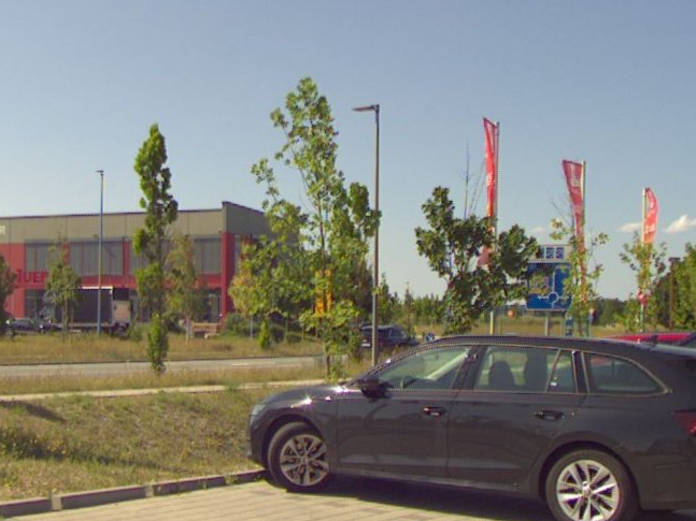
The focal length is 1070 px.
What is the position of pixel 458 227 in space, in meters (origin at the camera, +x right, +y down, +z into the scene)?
(2.21, -0.65, 23.12)

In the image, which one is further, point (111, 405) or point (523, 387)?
point (111, 405)

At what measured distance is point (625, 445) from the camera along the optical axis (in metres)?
8.19

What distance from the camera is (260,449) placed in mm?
10030

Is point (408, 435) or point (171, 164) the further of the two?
point (171, 164)

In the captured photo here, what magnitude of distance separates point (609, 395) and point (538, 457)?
68cm

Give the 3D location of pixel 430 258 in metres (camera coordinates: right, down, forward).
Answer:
(1.66, -0.03, 23.00)

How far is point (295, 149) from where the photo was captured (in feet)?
62.3

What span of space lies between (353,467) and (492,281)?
14480 mm

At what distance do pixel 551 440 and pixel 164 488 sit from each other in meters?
3.30

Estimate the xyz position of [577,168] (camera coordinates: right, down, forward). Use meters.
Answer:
(6.46, -2.53, 32.93)

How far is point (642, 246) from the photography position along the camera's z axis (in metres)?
35.8

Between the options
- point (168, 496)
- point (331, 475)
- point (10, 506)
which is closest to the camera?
point (10, 506)

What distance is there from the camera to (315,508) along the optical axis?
879cm

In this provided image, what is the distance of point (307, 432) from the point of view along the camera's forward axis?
979 centimetres

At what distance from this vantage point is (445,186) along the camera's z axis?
23087 millimetres

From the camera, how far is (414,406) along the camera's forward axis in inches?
364

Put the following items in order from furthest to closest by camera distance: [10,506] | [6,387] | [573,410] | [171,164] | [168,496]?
1. [171,164]
2. [6,387]
3. [168,496]
4. [573,410]
5. [10,506]

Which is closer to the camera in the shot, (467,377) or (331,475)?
(467,377)

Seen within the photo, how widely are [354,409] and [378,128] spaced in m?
19.9

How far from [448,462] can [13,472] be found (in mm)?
3988

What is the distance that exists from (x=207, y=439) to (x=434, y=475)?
35.7 ft

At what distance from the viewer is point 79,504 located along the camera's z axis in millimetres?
8439
